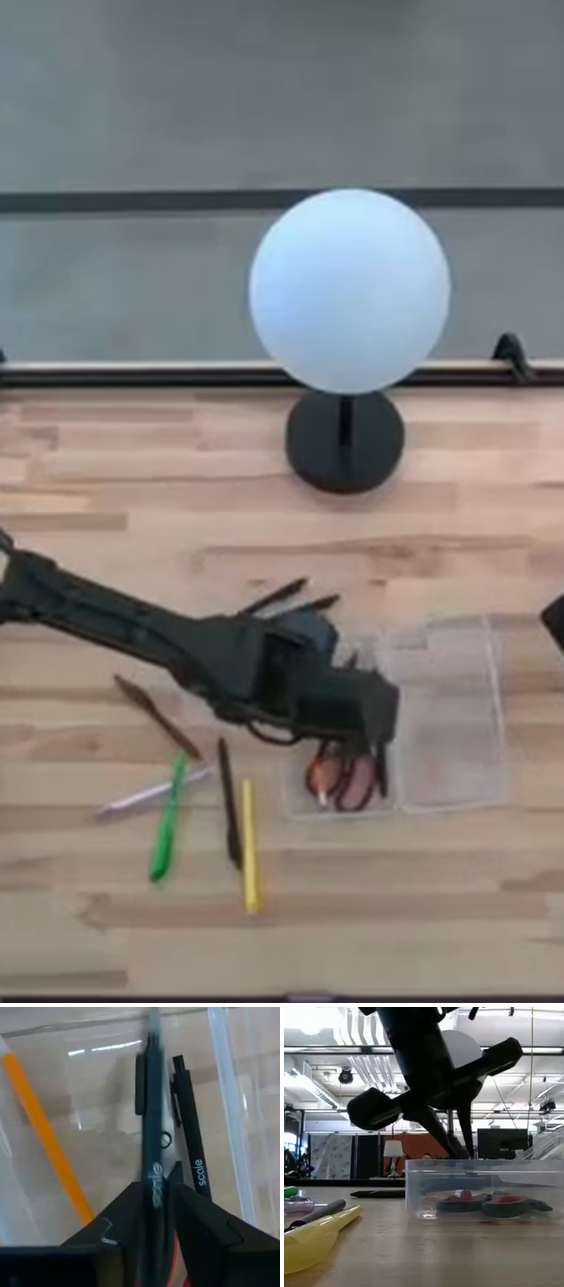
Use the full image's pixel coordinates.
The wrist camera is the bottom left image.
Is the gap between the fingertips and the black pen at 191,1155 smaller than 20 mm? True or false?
False.
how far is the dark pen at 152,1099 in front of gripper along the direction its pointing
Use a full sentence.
Moving straight along its axis, the tool tip reaches the level of the dark pen at 152,1099 after 42 mm.
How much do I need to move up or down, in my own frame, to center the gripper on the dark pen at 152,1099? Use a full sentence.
The TCP, moving up or down in the tool frame to center on the dark pen at 152,1099, needs to go 34 mm up.
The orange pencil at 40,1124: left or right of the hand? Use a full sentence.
With the gripper as reference, the orange pencil at 40,1124 sits to the left.
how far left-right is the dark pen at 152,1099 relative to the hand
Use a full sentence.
The TCP must translate sideways to align with the dark pen at 152,1099, by 1 mm to the left.
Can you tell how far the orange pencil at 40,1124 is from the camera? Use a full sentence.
Seen from the camera, the orange pencil at 40,1124 lies at a depth of 138 mm.
